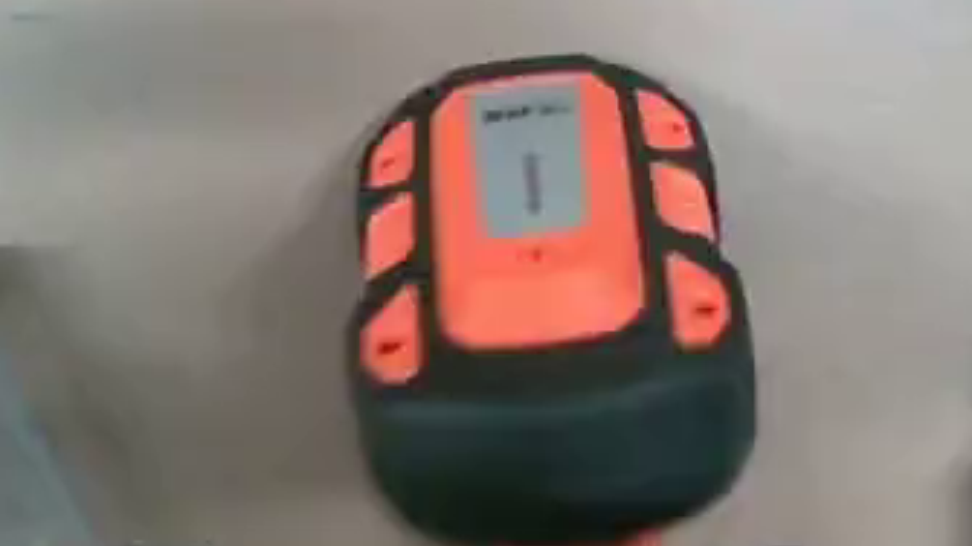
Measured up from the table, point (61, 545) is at 0.0 inches.
